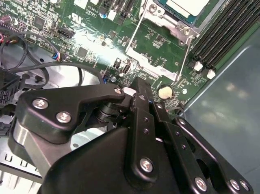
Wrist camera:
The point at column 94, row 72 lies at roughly 20.5 cm from the camera.
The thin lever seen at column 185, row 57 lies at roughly 20.2 cm from the camera.
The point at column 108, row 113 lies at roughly 10.8 cm from the camera.
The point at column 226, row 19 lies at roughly 17.7 cm from the camera.
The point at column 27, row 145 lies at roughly 6.8 cm from the camera.
